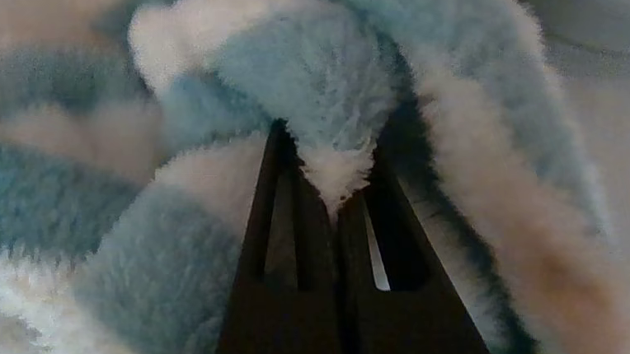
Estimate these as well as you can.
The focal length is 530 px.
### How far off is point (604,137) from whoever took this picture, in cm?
The camera is 18.3 centimetres from point (604,137).

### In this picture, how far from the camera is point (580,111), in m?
0.182 metres.

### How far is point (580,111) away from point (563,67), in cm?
It comes to 1.6 centimetres.

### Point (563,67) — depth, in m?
Looks like 0.182 metres.

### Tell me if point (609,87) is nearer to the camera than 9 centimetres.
Nope

